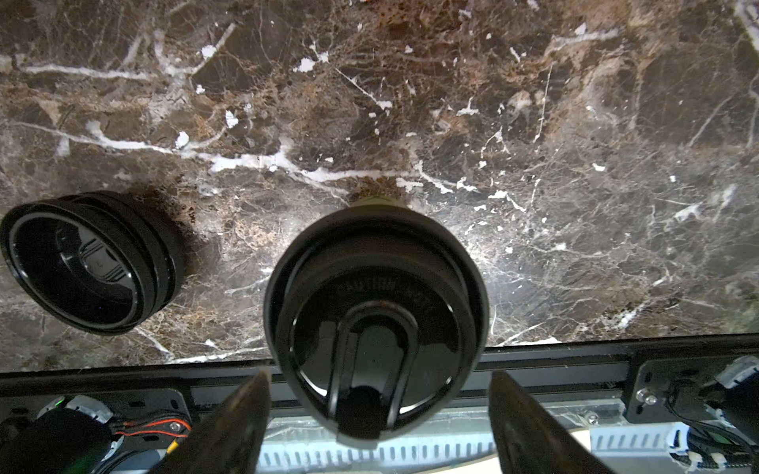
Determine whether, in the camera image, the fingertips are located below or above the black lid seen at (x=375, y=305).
Below
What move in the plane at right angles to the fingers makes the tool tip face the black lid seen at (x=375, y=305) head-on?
Left 0.2 cm / up 3.0 cm
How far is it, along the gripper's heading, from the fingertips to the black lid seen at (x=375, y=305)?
0.6 cm
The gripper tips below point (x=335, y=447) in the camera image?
No
